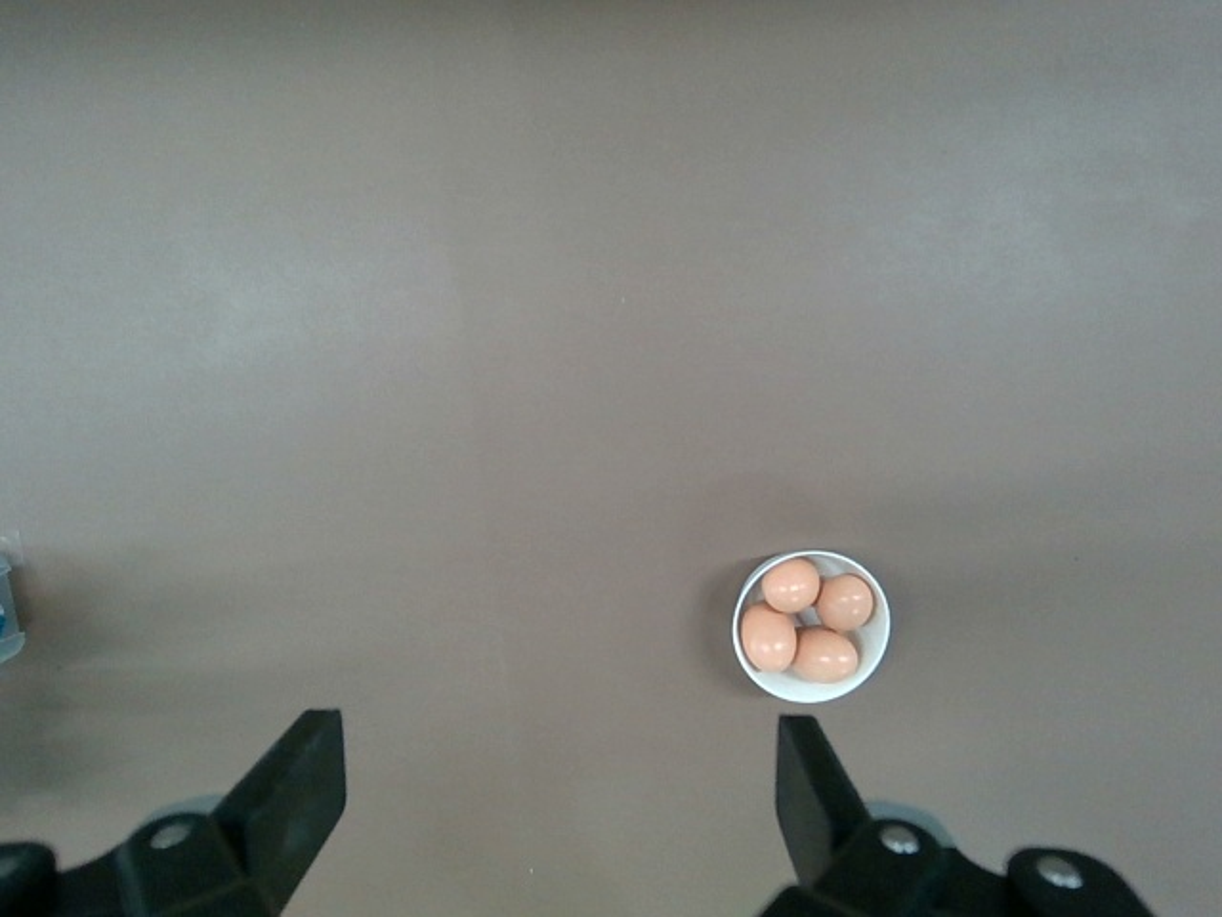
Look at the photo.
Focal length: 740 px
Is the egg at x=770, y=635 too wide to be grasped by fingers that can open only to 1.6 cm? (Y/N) Y.
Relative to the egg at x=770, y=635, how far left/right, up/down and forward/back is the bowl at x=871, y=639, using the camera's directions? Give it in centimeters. Right by 7.8 cm, down by 0.5 cm and forward by 0.8 cm.
